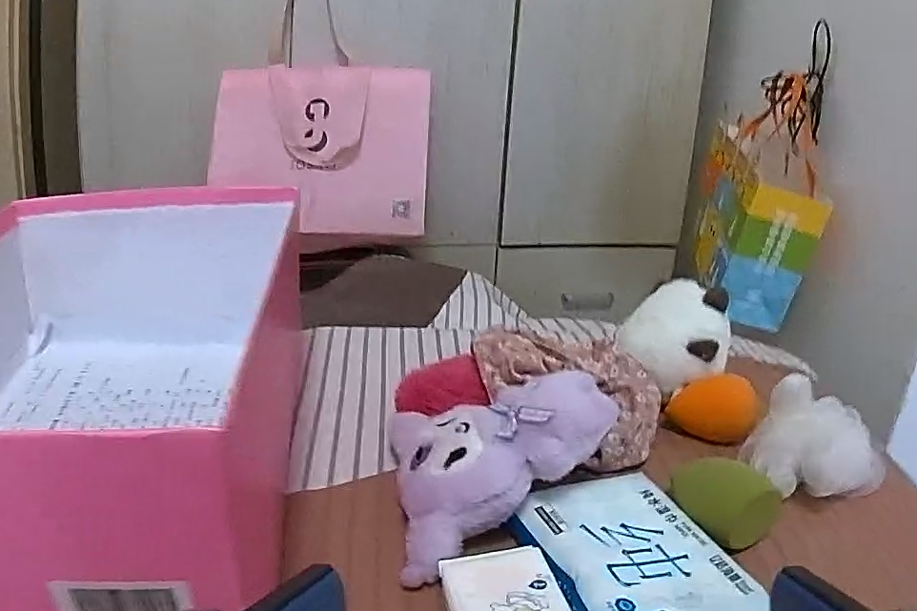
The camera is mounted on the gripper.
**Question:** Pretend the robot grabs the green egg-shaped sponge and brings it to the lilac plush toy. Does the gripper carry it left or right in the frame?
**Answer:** left

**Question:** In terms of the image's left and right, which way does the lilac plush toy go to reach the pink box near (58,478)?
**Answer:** left

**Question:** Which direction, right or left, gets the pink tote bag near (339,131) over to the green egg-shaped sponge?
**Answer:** right

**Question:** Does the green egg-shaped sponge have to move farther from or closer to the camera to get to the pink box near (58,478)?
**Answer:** closer

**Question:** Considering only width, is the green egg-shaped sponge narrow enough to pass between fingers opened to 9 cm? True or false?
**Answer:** true

